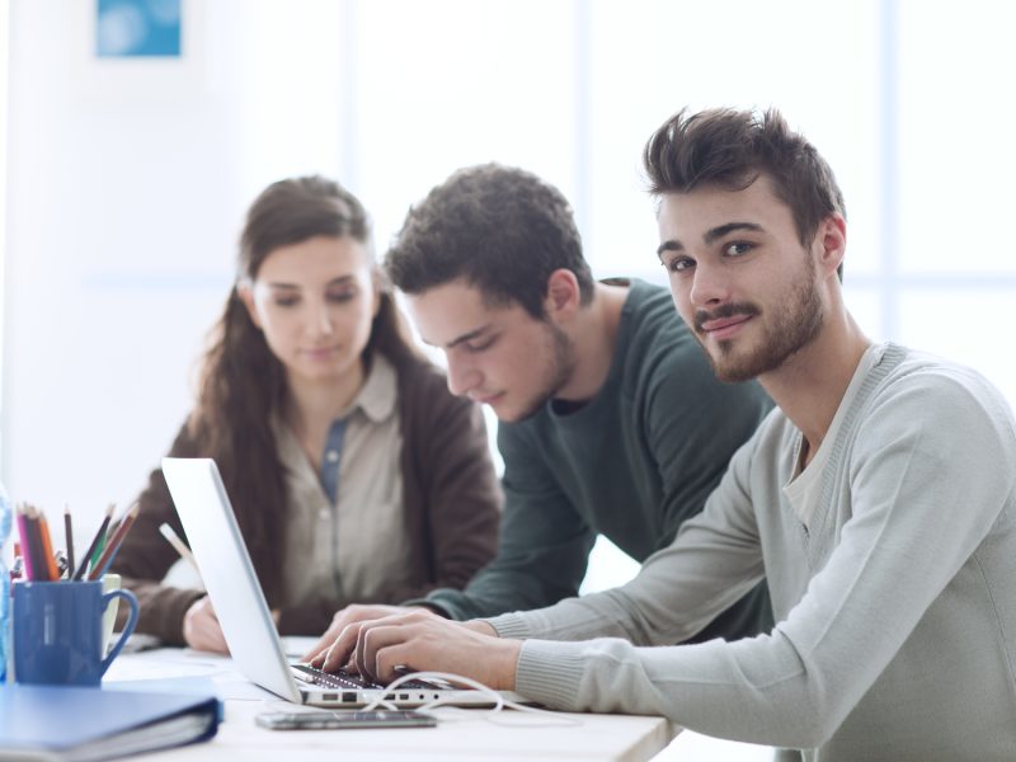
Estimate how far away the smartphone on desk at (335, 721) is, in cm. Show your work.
Edge pixels: (254, 721), (435, 718)
Physical size parallel to the image plane: about 16.1 cm
Size in pixels = sqrt((435 - 254)^2 + (721 - 718)^2) = 181 px
Focal length: about 2570 px
Distance = focal length * physical size / size in pixels = 2570 * 16.1 / 181 = 228.6 cm
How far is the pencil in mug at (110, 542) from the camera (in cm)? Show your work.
Edge pixels: (135, 503), (92, 580)
Physical size parallel to the image plane: about 8.3 cm
Size in pixels = sqrt((135 - 92)^2 + (580 - 503)^2) = 88 px
Distance = focal length * physical size / size in pixels = 2570 * 8.3 / 88 = 242.4 cm
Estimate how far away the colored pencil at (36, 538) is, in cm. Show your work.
Edge pixels: (29, 505), (41, 582)
Physical size parallel to the image plane: about 7.1 cm
Size in pixels = sqrt((41 - 29)^2 + (582 - 505)^2) = 78 px
Distance = focal length * physical size / size in pixels = 2570 * 7.1 / 78 = 233.9 cm
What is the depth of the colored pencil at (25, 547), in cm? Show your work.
Edge pixels: (21, 505), (25, 580)
Physical size parallel to the image plane: about 6.9 cm
Size in pixels = sqrt((25 - 21)^2 + (580 - 505)^2) = 75 px
Distance = focal length * physical size / size in pixels = 2570 * 6.9 / 75 = 236.4 cm
